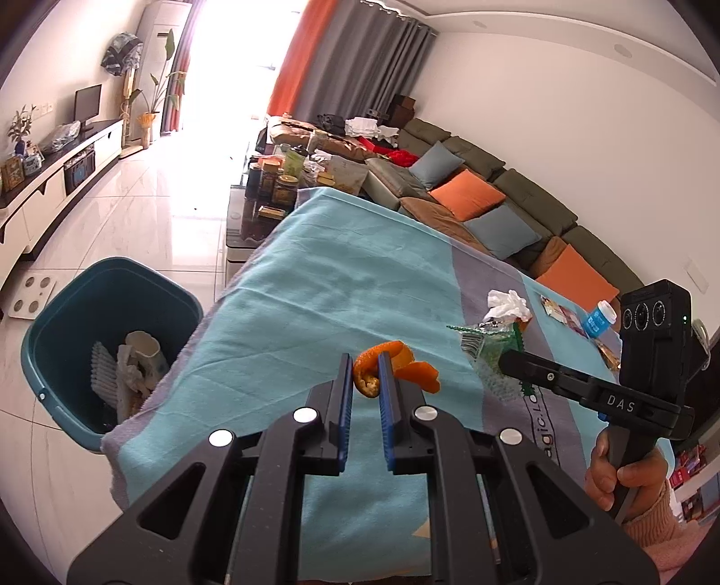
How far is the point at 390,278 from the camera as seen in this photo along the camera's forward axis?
301 mm

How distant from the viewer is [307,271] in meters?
0.26

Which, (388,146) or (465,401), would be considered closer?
(465,401)

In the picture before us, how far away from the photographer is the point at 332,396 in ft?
0.29

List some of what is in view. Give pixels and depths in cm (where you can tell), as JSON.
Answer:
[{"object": "peel", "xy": [420, 374], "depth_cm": 12.2}, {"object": "bin", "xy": [72, 324]}, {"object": "teal-and-grey cloth", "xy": [342, 288], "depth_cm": 26.1}]

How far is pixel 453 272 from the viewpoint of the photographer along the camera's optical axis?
0.37 meters

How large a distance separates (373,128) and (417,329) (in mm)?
2878

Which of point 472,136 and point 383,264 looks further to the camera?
point 472,136

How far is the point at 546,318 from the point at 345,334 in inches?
14.81

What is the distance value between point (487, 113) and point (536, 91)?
56.7 centimetres

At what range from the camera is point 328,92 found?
2778 millimetres

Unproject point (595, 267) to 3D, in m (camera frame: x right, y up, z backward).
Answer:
(1.314, 0.127, -1.165)

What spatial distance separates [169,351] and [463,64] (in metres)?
3.47

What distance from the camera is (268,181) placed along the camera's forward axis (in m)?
0.96

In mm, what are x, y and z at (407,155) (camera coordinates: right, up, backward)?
(393, 1230, -2314)

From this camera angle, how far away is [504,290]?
40.0cm

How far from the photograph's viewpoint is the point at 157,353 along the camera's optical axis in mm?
252

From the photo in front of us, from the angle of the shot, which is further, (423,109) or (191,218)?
(423,109)
